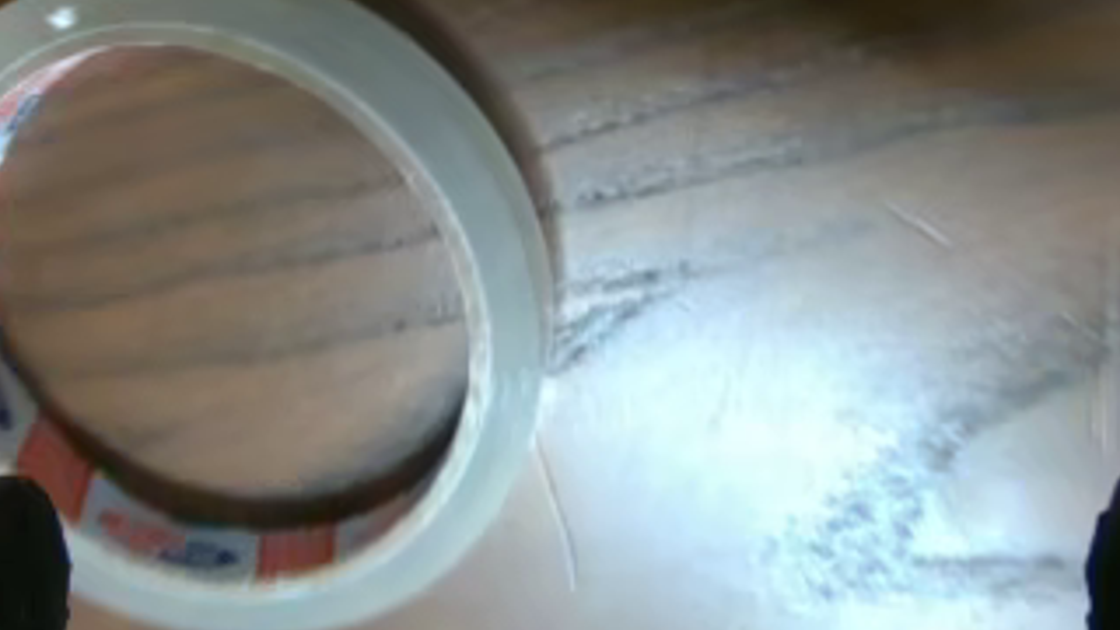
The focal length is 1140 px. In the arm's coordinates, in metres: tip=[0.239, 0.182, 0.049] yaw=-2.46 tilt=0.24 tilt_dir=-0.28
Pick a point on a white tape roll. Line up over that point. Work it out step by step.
White tape roll: pixel (215, 579)
Going straight down, the gripper lands at: (632, 311)
Gap right in the image ≈ -0.059 m
Gap up in the image ≈ -0.043 m
Image right, in the arm's axes = (cos(yaw), sin(yaw)) = (cos(-2.46), sin(-2.46)) = (-0.777, -0.630)
Image up, in the arm's axes = (-sin(yaw), cos(yaw)) = (0.630, -0.777)
Move = gap right * image right + gap up * image up = -0.059 * (-0.777, -0.630) + (-0.043) * (0.630, -0.777) = (0.019, 0.071) m
New position = tip + move = (0.239, 0.182) + (0.019, 0.071) = (0.258, 0.253) m
Distance to move = sqrt(0.019^2 + 0.071^2) = 0.073 m
Lined up already (within 0.02 m)? 0.073 >= 0.02, so no
